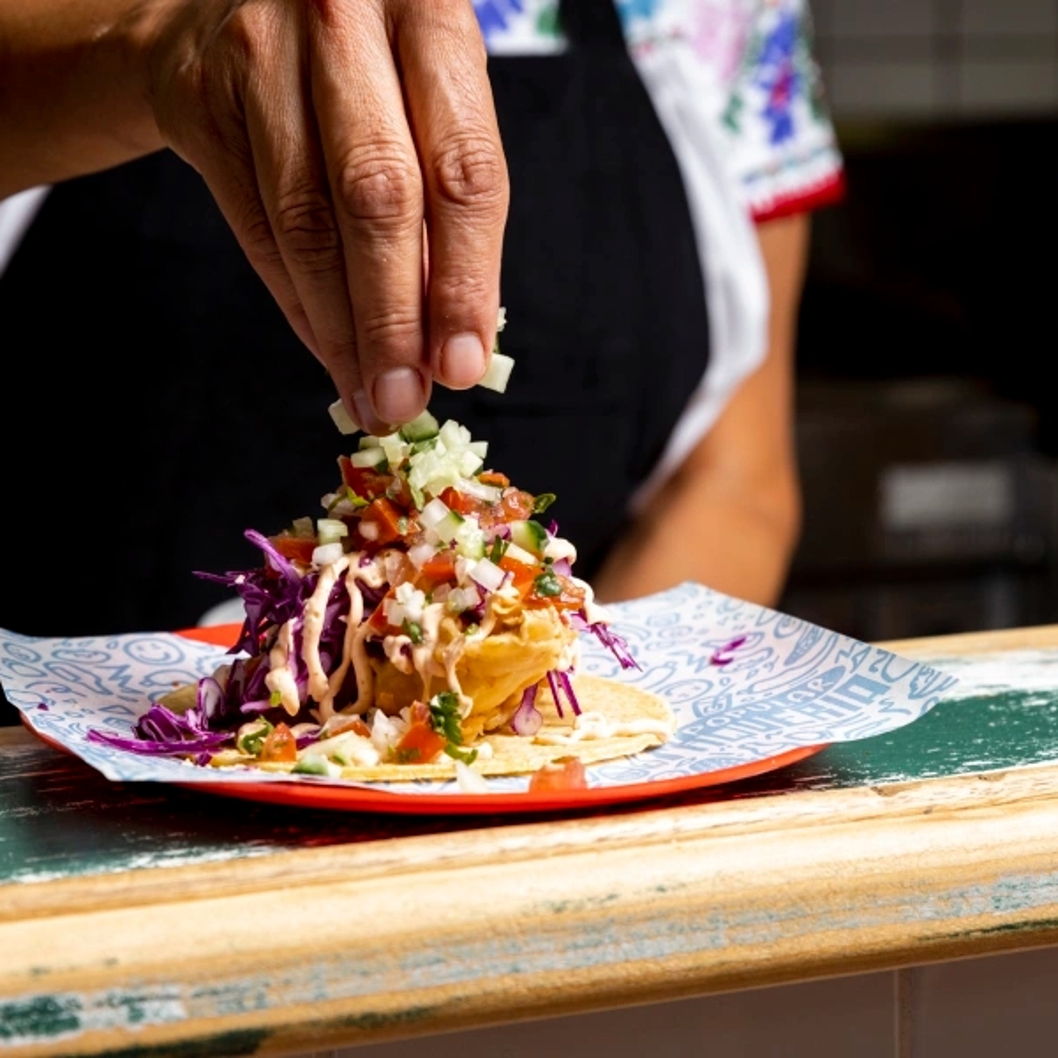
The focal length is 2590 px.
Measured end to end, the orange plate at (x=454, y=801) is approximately 19.8 cm.
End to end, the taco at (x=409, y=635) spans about 15.6 cm.
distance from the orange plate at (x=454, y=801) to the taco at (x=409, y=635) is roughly 12.0 cm
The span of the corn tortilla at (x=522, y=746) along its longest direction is 13.3 cm.
